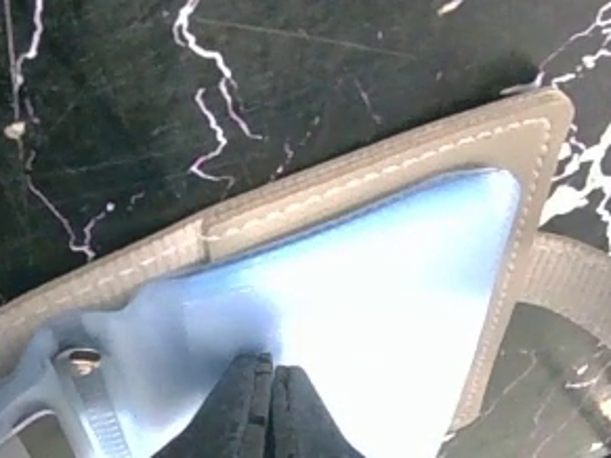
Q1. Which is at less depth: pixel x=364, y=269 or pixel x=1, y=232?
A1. pixel x=1, y=232

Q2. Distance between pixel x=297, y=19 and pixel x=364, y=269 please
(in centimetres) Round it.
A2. 5

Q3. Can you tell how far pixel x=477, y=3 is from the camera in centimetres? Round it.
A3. 12

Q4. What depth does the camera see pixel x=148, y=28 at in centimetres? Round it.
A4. 9

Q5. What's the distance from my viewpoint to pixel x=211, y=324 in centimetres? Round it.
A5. 13

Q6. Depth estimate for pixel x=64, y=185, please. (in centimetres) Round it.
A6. 10

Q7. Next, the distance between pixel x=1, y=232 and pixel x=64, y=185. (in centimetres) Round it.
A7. 1

